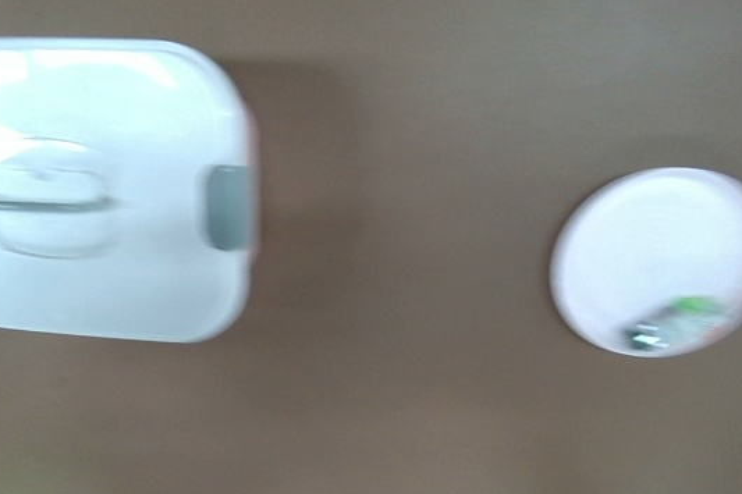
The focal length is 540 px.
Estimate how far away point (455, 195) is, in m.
0.540
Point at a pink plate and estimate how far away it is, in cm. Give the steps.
Location: (604, 265)
Endpoints: (654, 170), (654, 358)
Apparent size = 358 - 170 = 188 px
Real size ≈ 18.4 cm
Depth = focal length × real size / apparent size = 540 × 18.4 / 188 = 52.9 cm
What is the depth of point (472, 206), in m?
0.541
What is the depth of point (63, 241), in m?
0.459
